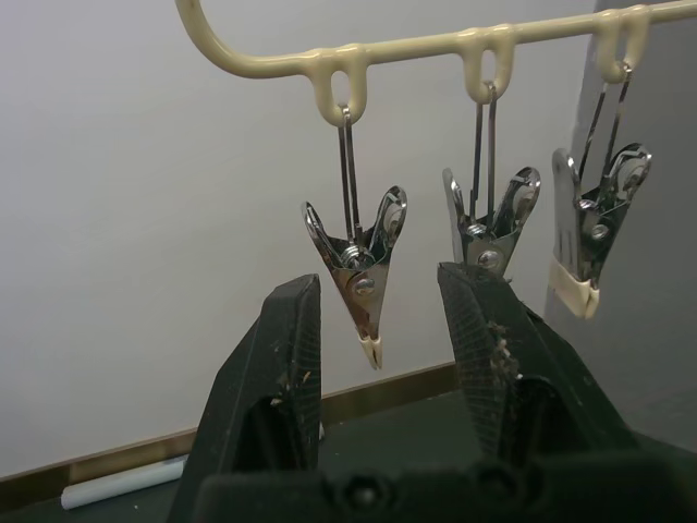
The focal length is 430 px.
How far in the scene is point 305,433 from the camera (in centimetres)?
7.2

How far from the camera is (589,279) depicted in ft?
0.741

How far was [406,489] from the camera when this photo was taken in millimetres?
54

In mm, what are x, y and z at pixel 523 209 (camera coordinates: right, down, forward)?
(55, -16, 138)

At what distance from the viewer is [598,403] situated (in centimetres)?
6.7

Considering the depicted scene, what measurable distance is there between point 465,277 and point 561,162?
0.163 metres

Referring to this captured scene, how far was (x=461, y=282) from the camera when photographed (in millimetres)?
97

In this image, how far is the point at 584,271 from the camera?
0.225 meters

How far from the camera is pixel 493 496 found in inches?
2.06

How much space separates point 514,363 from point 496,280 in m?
0.024

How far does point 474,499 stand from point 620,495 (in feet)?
0.056

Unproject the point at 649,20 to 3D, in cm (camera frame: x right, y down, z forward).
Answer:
(11.3, -9.1, 16.2)

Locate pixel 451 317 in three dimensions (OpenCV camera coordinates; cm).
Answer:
(2.4, 1.4, 10.4)

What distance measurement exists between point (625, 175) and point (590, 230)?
0.030 meters

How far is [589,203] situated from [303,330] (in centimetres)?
19.1

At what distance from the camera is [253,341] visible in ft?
0.249

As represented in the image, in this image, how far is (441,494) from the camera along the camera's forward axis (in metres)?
0.053
